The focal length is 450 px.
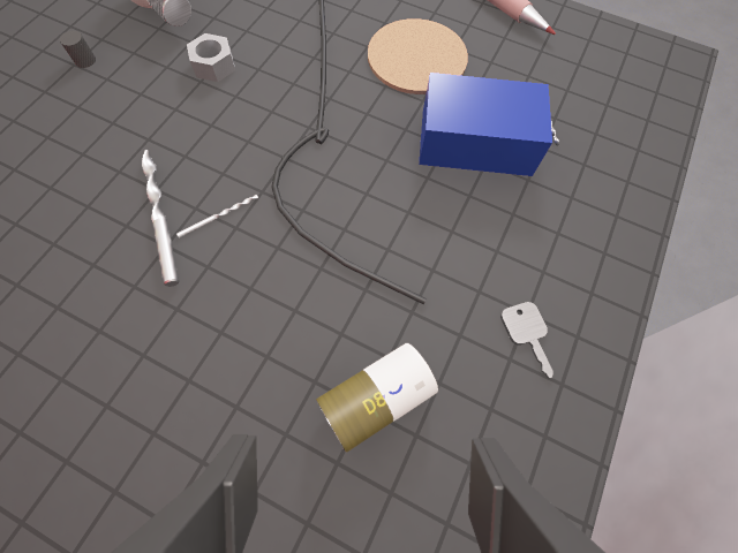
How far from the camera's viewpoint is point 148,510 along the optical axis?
242mm

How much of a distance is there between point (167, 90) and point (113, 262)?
0.505 ft

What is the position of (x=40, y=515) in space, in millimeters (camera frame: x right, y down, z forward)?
(-176, 128, 240)

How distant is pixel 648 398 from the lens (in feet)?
2.487

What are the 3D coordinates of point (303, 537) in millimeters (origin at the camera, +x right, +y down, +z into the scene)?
(-35, 139, 239)

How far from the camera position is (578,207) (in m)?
0.327

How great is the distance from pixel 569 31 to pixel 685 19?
1.382 m

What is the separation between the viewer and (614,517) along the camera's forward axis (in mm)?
698

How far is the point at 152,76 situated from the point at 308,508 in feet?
1.140

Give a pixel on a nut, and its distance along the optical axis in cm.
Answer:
[215,65], 35.4 cm

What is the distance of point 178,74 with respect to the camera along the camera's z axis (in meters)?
0.370

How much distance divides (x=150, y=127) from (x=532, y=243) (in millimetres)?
300

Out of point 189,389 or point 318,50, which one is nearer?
point 189,389

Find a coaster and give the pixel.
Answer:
(415, 54)

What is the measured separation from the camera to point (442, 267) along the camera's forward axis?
0.305 m

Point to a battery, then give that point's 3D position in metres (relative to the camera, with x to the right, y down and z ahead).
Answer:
[377,395], at (0.005, 0.063, 0.238)

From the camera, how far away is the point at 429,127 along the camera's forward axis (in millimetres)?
306

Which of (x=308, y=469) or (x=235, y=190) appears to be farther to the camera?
(x=235, y=190)

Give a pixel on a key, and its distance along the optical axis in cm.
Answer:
(527,331), 28.5 cm

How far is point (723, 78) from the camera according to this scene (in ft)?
4.200

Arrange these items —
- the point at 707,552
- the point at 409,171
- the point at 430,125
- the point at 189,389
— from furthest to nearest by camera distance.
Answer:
the point at 707,552
the point at 409,171
the point at 430,125
the point at 189,389

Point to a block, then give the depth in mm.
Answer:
[484,125], 308 mm
